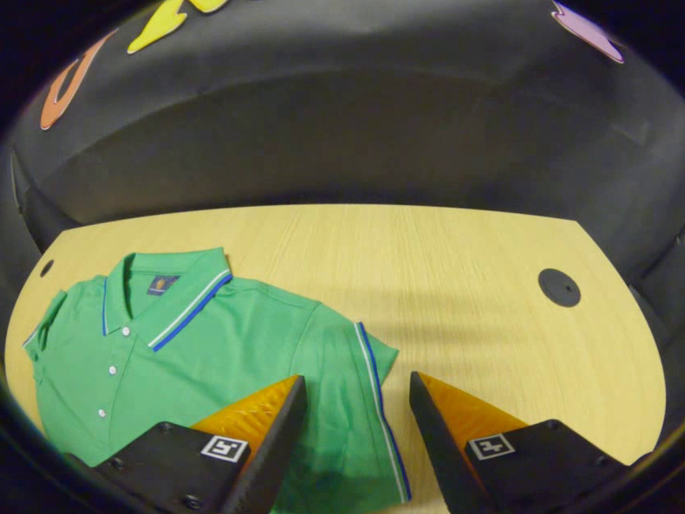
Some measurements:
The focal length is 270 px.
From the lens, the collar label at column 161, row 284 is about 22.5 cm away.
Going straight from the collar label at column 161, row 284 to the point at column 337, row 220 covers 20.8 cm.
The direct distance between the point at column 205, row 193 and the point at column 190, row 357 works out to 26.8 cm.
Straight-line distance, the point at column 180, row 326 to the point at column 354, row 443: 17.0 cm.
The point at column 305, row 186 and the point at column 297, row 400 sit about 27.9 cm from each other.
